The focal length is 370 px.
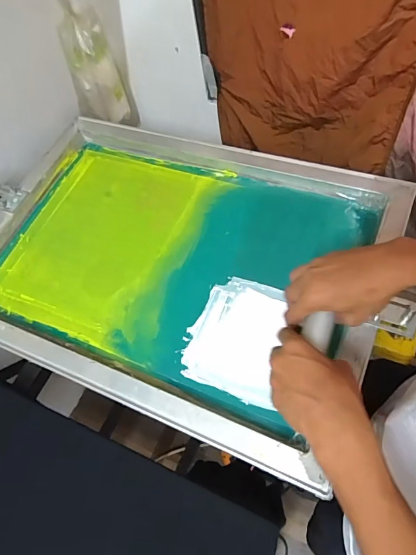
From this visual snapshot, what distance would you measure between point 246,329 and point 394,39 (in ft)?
1.79

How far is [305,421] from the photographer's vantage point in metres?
0.30

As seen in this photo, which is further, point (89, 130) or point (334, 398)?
point (89, 130)

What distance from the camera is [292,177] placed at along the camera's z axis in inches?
24.87

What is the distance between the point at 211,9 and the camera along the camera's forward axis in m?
0.73

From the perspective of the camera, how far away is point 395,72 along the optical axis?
0.67 meters

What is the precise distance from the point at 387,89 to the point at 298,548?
1.22m

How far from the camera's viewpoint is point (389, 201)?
568 millimetres

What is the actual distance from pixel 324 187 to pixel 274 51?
1.029ft

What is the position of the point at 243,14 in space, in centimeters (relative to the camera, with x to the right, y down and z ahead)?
(6.8, -47.4, 70.6)

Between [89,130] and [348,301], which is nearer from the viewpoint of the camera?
[348,301]

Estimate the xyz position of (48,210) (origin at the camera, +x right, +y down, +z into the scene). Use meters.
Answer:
(-0.293, -0.122, 0.718)

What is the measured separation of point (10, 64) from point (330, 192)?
74.1cm

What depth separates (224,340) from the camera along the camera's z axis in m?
0.53

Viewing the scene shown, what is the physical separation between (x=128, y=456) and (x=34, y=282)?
32.9 cm

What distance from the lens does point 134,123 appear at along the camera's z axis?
108.5cm

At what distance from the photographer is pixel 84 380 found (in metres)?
0.51

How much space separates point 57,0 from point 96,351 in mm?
760

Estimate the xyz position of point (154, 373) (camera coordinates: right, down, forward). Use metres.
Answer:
(-0.074, 0.136, 0.519)

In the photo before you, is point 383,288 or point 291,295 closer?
point 383,288

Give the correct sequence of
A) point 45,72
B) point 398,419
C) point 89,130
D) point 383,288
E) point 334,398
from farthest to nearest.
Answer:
point 45,72 → point 89,130 → point 398,419 → point 383,288 → point 334,398

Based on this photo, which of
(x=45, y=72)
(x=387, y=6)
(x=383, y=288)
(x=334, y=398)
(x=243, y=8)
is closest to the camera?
(x=334, y=398)

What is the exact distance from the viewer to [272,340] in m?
0.52
